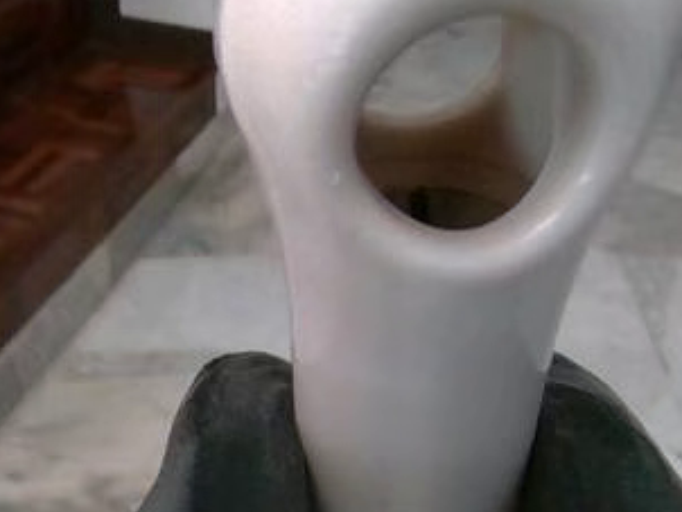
How far away does pixel <317, 384> sit from the point where this was shot (inches)? Just the number. 2.9
Compute the depth of pixel <292, 380> in camera coordinates. Answer in inches. Just the number. 3.2
depth of pixel <511, 129>
Answer in inches. Just the number. 2.9
distance from camera to pixel <527, 206> (inches)? Just the number. 2.6
camera to pixel <588, 172> distance pls
Answer in inches. Just the number. 2.6
How far away does pixel <373, 418> sit from the point where this was shot (inches)? Just the number. 2.8
From the camera, how far is pixel <305, 504> (inches)? Just the number. 2.9
